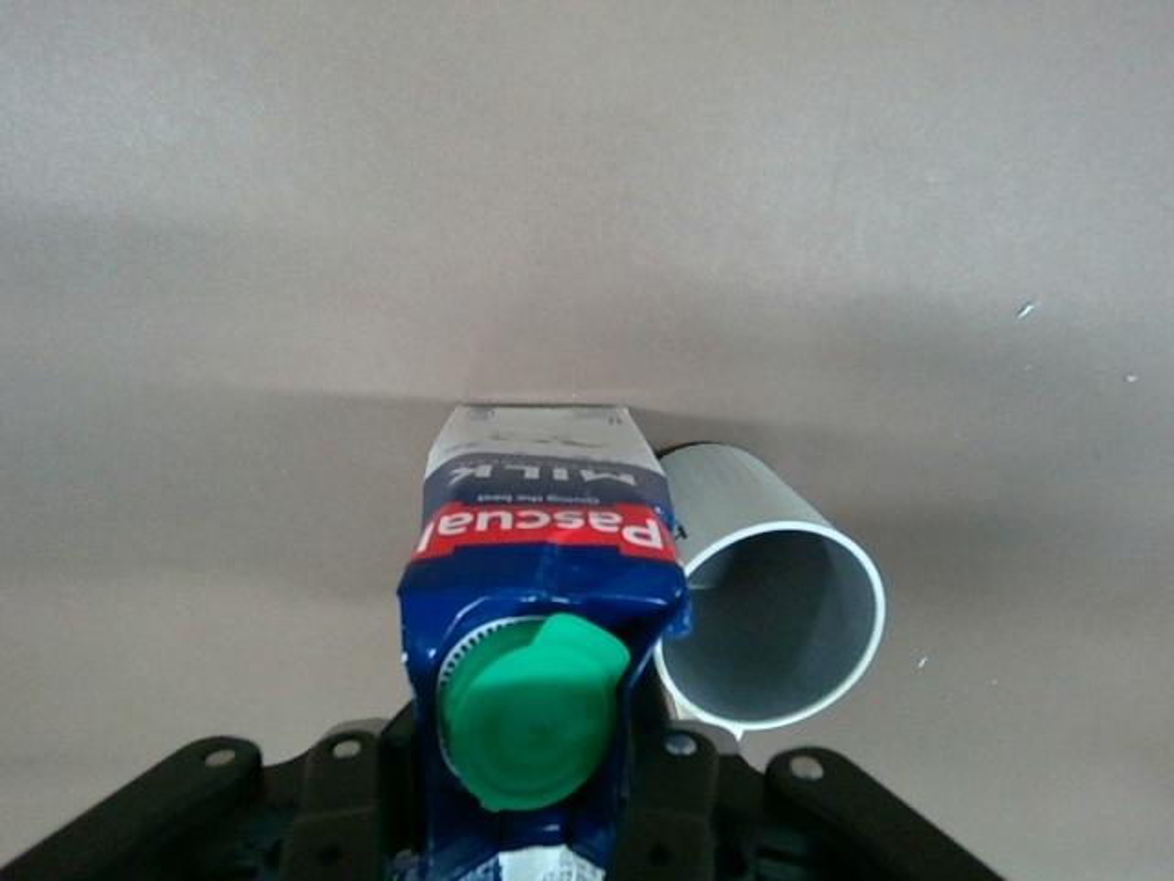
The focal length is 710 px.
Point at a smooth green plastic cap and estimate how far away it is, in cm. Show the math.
Location: (527, 702)
Opposite edges: (475, 796), (586, 623)
Apparent size = √((586 - 475)² + (796 - 623)²) = 206 px
True size ≈ 3.2 cm
Depth = focal length × true size / apparent size = 710 × 3.2 / 206 = 11.0 cm
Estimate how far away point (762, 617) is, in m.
0.297
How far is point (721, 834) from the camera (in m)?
0.099
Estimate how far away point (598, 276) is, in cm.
28.7
